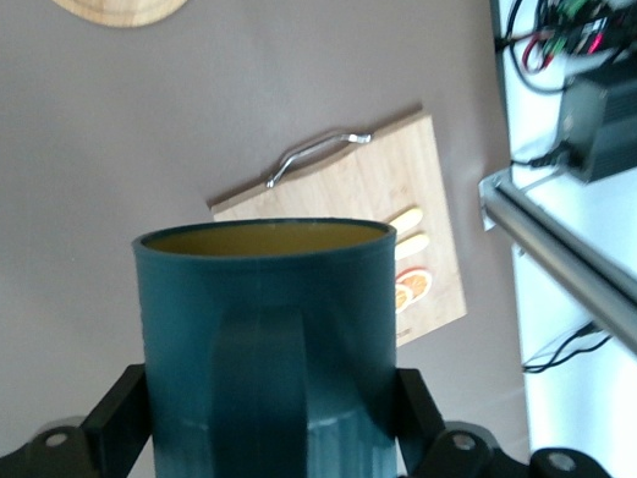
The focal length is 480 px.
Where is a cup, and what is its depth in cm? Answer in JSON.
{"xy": [268, 313], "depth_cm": 10.3}
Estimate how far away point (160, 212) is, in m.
0.47
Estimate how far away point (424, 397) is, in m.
0.13
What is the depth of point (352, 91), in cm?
45.3
